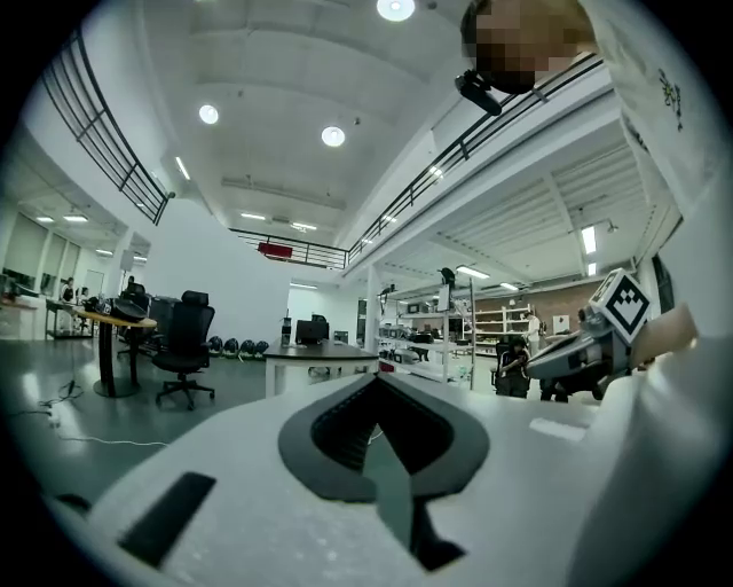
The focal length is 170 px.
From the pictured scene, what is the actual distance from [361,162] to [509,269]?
515.5 cm

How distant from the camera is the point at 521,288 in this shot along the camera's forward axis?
4585 millimetres

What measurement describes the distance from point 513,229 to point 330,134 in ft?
12.932

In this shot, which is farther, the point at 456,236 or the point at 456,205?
the point at 456,236

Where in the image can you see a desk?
(110, 322)

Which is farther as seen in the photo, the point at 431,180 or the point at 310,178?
the point at 310,178

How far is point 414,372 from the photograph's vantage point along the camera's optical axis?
211.3cm

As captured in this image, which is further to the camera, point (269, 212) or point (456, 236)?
point (269, 212)

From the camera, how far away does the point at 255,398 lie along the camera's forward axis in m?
1.526

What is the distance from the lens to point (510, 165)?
116.9 centimetres

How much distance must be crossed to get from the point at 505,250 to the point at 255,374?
16.755 feet

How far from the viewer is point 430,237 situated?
8.301 feet

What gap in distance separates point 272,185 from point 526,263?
831.4 cm

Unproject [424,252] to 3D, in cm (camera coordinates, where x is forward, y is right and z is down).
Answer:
(363.3, 118.7, -85.7)

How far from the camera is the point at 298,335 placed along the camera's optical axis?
161.9 cm

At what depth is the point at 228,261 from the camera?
3.095 m

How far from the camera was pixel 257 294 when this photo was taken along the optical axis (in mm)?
3330

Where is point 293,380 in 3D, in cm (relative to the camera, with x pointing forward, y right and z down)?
(237.3, -117.8, 136.4)
